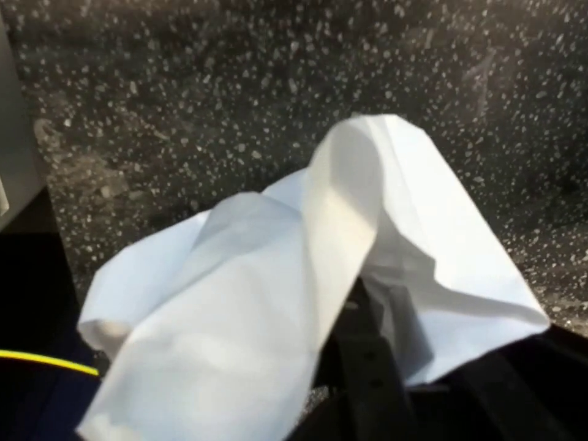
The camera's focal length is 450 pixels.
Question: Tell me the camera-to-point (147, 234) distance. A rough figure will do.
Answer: 18 cm.

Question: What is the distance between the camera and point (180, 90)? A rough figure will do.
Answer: 16 cm.

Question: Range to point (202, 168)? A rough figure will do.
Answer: 17 cm.

